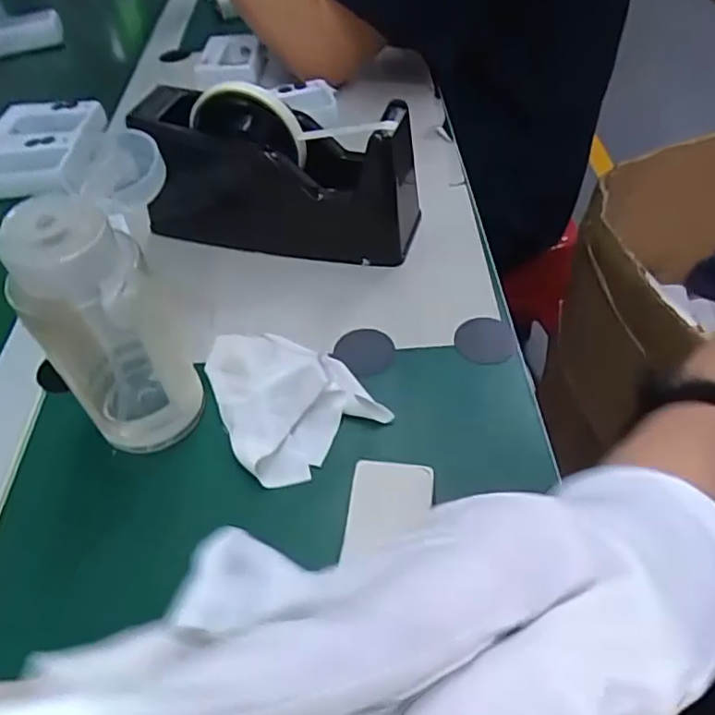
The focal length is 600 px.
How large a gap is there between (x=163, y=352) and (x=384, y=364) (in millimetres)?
131

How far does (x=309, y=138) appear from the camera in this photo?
407mm

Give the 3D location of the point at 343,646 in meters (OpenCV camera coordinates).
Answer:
(-0.002, 0.048, 0.100)

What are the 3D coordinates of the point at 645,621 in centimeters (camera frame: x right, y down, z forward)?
(5.6, 5.1, 11.6)

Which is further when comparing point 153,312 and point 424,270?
point 424,270

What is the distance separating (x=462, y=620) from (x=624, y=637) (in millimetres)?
32

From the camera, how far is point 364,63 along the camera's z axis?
0.62 metres

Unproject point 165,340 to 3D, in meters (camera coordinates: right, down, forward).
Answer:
(-0.106, -0.009, 0.331)

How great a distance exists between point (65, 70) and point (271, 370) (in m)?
0.82

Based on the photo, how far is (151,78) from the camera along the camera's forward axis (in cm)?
74.0

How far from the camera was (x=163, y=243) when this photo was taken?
1.553 feet

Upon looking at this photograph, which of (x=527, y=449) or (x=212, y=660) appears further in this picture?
(x=527, y=449)

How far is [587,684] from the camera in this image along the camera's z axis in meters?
0.11

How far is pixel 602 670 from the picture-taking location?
0.368 ft

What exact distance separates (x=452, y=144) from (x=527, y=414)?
11.30 inches

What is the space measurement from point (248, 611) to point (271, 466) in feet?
0.71

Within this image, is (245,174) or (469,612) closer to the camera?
(469,612)

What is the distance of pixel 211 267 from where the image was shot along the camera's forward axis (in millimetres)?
461

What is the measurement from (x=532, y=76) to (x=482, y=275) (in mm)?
293

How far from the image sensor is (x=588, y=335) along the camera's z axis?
0.82 m

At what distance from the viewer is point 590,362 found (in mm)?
832

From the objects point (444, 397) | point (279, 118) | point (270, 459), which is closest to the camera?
point (270, 459)

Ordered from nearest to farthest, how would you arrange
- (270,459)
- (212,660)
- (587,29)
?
1. (212,660)
2. (270,459)
3. (587,29)
